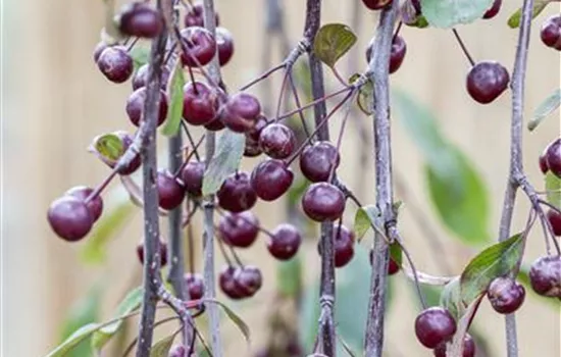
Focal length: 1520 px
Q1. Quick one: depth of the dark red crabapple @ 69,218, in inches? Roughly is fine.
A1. That's 16 in.

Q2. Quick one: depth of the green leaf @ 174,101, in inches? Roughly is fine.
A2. That's 16 in.

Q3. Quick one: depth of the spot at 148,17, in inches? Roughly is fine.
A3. That's 14 in.

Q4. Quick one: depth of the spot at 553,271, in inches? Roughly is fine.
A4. That's 17 in.

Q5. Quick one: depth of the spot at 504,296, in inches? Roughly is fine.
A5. That's 17 in.

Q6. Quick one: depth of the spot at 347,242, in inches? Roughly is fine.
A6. That's 20 in.

